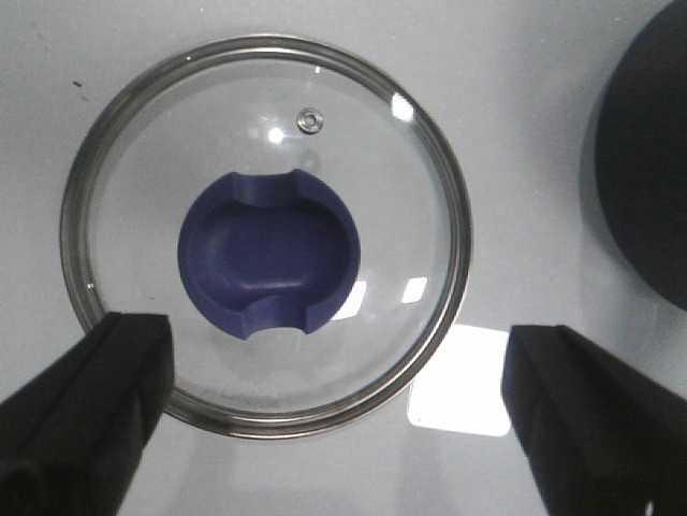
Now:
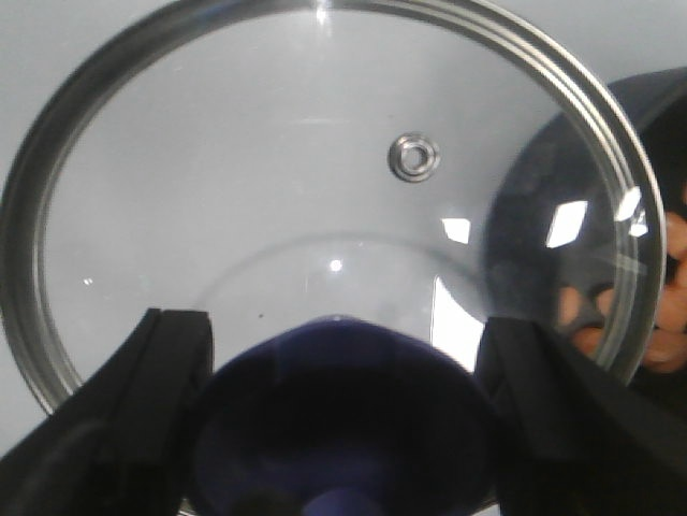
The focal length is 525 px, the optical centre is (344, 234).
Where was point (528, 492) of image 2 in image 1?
on the gripper
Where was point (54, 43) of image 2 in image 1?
out of view
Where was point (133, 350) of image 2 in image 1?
on the gripper
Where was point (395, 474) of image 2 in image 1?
moved
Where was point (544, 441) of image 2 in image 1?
on the gripper
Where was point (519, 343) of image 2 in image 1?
on the gripper
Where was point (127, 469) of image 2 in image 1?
on the gripper
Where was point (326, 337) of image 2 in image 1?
on the gripper
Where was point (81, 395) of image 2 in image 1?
on the gripper
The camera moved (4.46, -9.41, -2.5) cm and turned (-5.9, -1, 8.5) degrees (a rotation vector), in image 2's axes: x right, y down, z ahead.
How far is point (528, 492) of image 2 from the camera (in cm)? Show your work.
Same point in image 1: it moves with the camera, so can't triangulate
Estimated depth ≈ 8.0 cm
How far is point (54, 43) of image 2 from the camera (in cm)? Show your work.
Same point in image 1: out of view, so can't triangulate
Estimated depth ≈ 24.2 cm
